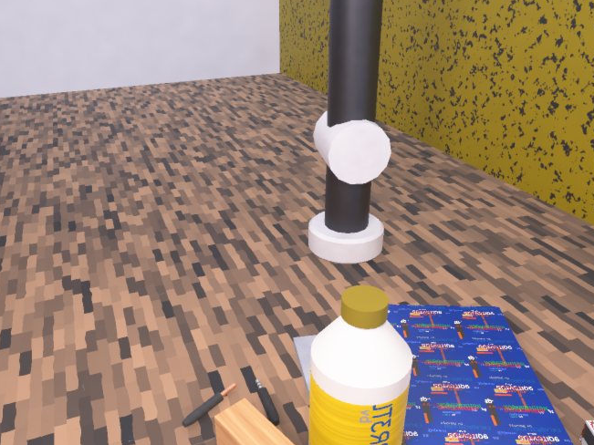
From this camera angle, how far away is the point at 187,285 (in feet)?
2.004

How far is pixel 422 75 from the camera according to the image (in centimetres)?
105.2

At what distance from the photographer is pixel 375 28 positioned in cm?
55.5

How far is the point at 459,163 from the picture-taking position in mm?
976

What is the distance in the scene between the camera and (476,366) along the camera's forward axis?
465 millimetres

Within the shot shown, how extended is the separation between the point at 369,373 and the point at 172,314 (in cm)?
29.1

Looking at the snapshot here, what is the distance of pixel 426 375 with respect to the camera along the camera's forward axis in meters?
0.454

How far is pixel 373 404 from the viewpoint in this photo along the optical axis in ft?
1.103

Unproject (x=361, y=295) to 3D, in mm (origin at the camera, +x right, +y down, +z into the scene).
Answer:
(42, 47, 342)

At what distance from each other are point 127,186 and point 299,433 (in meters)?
0.586

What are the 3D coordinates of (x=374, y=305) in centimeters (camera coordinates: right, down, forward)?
(4.8, 5.2, 33.3)

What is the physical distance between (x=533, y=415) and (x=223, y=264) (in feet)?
1.233

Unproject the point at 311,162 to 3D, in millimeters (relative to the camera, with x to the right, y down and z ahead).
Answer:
(27, -111, 981)

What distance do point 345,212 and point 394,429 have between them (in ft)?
1.062

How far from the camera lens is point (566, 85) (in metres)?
0.758

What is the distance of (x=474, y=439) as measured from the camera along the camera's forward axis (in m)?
0.394

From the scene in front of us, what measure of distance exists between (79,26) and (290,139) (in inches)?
76.48
